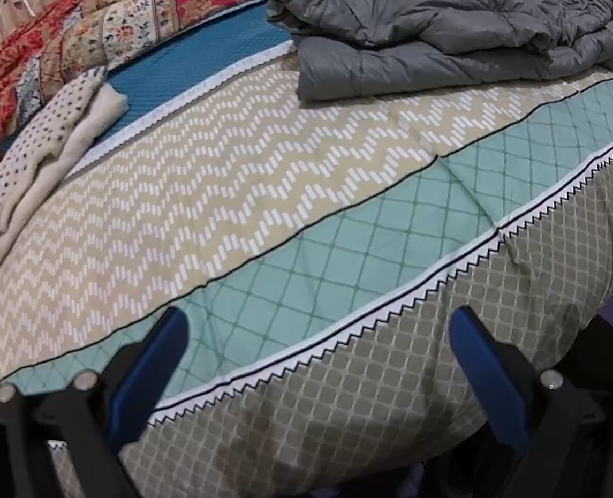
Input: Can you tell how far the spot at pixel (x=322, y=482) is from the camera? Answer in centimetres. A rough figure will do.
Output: Roughly 17 cm
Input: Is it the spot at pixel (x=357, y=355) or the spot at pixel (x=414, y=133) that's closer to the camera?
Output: The spot at pixel (x=357, y=355)
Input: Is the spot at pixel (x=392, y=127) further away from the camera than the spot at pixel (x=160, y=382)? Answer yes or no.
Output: Yes
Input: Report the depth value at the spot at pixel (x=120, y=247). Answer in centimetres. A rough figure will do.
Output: Roughly 28 cm
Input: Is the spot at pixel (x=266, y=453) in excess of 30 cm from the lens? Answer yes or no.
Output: No
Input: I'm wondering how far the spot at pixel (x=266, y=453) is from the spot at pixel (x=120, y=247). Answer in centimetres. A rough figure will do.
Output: Roughly 23 cm
